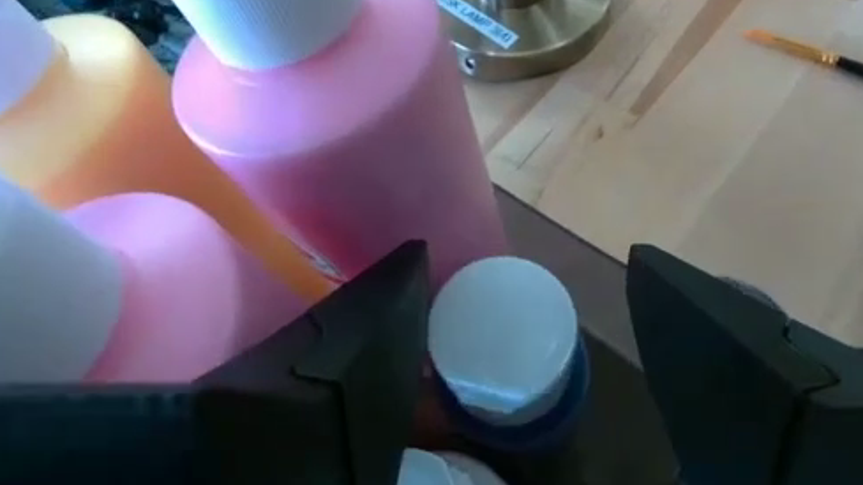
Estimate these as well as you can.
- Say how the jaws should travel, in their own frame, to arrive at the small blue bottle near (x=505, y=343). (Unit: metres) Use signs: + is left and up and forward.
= 0.005, -0.004, -0.015
